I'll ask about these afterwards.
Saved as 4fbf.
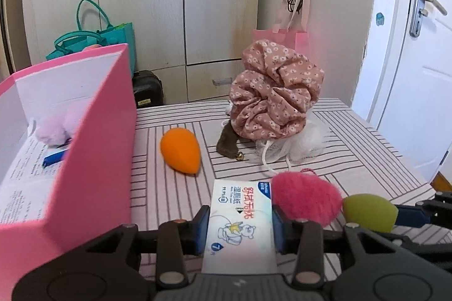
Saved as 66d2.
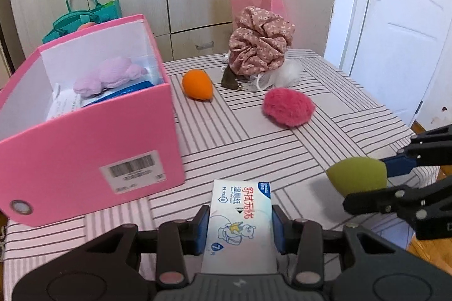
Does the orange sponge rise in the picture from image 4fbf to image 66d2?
Yes
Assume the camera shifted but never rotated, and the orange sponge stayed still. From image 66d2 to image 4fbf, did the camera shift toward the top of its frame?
Yes
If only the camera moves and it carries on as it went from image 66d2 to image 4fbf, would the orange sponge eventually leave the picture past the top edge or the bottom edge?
The bottom edge
